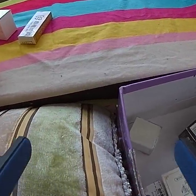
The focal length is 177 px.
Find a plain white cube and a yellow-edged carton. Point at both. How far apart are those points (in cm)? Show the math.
Plain white cube: pixel (144, 134), depth ~ 24.5 cm
Yellow-edged carton: pixel (35, 28), depth ~ 25.8 cm
Difference across the image ~ 23.5 cm
Depth difference = 25.8 - 24.5 = 1.3 cm
Straight-line distance = sqrt(difference across the image**2 + depth difference**2) = sqrt(23.5**2 + 1.3**2) = 23.5 cm
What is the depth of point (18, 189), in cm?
10.1
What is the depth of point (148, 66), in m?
0.23
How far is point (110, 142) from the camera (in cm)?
18.6
